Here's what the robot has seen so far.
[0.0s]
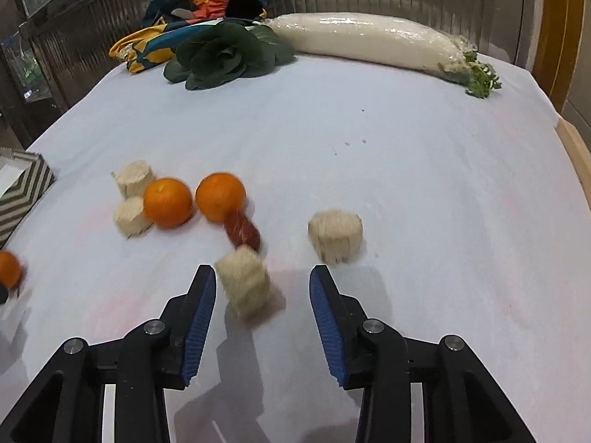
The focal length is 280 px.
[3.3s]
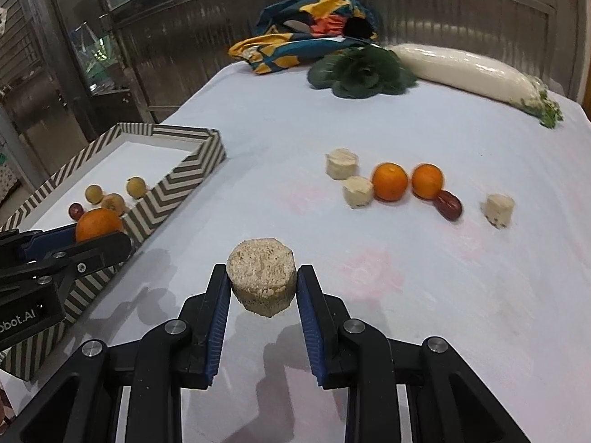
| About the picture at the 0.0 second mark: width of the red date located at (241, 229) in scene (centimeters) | 1.6 |
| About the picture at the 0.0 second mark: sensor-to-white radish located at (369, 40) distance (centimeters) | 29.6 |
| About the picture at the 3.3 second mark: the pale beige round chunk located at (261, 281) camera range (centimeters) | 10.9 |
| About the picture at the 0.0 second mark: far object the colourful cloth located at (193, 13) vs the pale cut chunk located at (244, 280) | colourful cloth |
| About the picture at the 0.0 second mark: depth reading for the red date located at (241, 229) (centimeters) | 15.2 |
